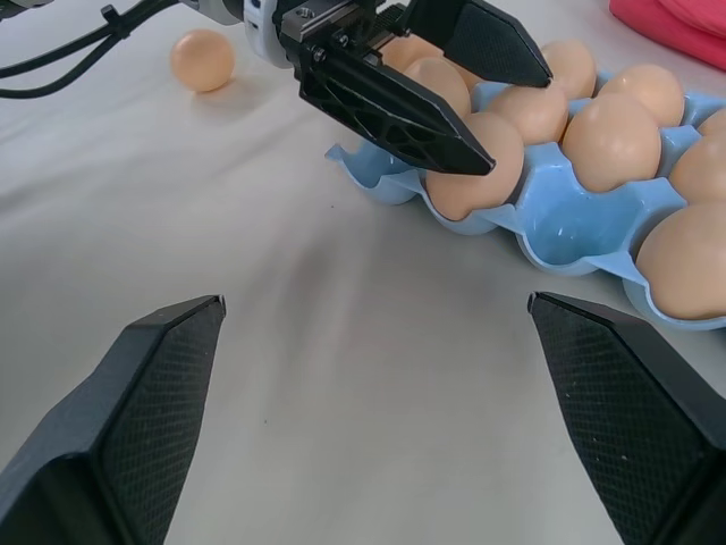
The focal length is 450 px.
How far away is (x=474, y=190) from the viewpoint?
188 mm

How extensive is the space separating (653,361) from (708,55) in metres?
0.368

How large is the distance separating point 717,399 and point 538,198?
140 mm

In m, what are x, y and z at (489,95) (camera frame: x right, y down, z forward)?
(0.069, -0.091, 0.230)

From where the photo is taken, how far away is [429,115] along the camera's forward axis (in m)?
0.158

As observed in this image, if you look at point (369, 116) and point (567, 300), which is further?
point (369, 116)

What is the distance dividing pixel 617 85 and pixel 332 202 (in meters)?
0.153

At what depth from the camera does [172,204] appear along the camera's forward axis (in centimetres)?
24.7

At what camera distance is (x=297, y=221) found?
0.233 metres

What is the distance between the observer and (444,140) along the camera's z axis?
0.162 metres

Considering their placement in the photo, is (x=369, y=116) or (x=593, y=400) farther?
(x=369, y=116)

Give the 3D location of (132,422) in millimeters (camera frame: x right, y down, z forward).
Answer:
(-31, 21, 62)

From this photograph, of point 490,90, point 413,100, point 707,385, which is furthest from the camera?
point 490,90

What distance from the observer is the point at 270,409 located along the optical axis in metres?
0.169

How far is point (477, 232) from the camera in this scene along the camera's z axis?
20.5 centimetres

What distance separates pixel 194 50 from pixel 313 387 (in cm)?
24.3

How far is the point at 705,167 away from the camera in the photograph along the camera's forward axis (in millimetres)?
174

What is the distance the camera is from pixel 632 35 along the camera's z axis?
36.3 centimetres

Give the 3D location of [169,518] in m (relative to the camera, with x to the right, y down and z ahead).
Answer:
(-0.030, 0.040, 0.072)

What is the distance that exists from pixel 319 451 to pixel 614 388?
4.36 inches

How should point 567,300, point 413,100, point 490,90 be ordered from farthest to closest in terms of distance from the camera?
1. point 490,90
2. point 413,100
3. point 567,300

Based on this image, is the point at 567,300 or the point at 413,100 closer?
the point at 567,300

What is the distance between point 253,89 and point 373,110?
19.7 centimetres
